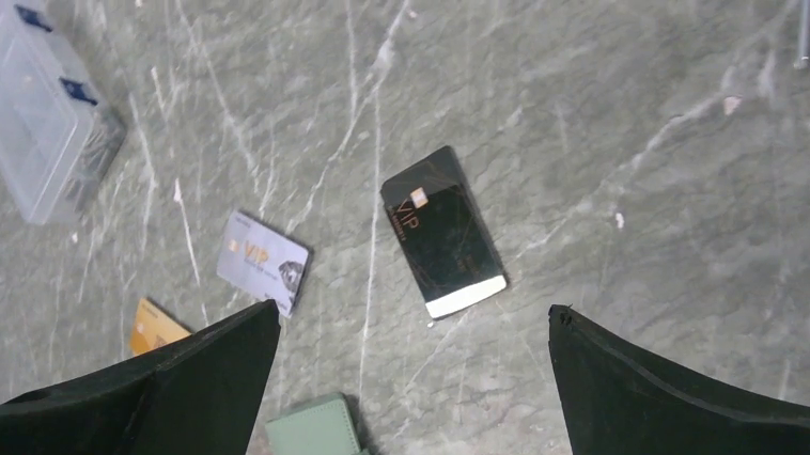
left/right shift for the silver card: 123 millimeters to the left
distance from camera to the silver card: 359 millimeters
